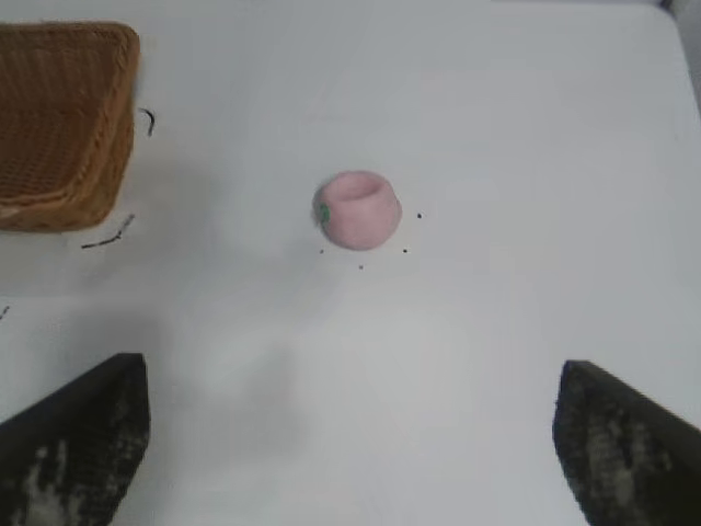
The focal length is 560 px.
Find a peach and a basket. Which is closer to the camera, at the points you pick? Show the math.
Peach: pixel (358, 209), depth ~ 40.1 cm
Basket: pixel (67, 132), depth ~ 49.3 cm
Compare the depths: 40.1 < 49.3
Closer to the camera: peach
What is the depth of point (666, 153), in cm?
45.7
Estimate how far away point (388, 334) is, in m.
0.398
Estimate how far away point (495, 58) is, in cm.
51.5
